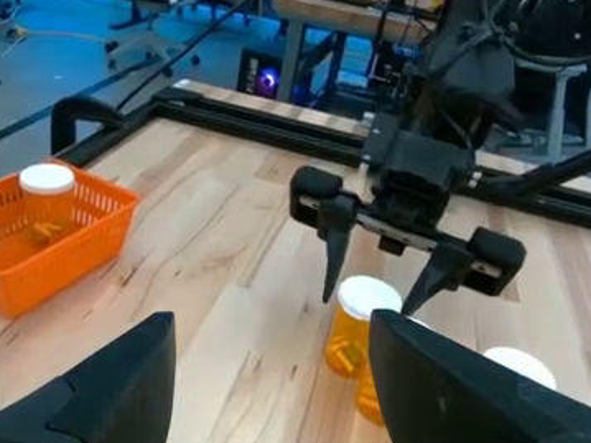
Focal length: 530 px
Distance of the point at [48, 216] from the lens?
It's about 44.2 centimeters away.
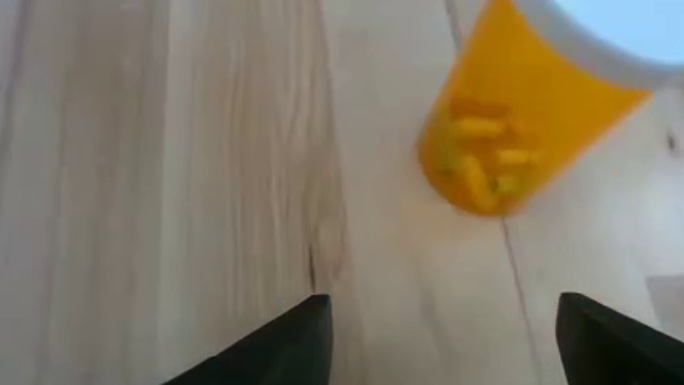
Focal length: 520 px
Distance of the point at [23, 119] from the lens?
It's about 12.7 centimeters away.
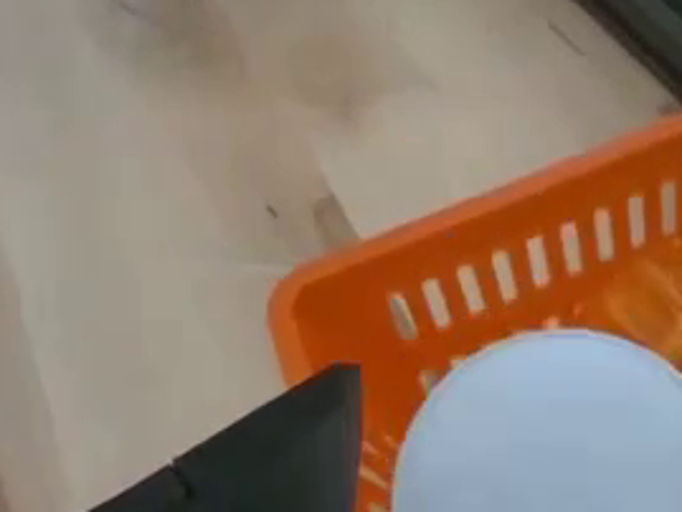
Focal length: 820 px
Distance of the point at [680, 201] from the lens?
It's about 15.2 centimeters away.
